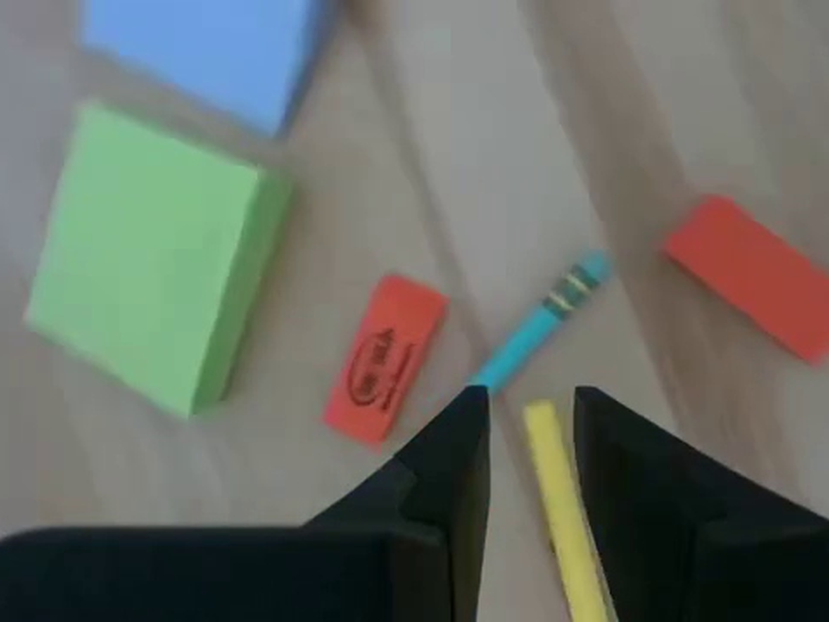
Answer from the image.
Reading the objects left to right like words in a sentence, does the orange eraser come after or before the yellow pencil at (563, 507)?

before

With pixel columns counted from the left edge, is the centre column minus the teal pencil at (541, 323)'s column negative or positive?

negative

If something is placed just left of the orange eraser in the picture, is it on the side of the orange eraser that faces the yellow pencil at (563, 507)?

no

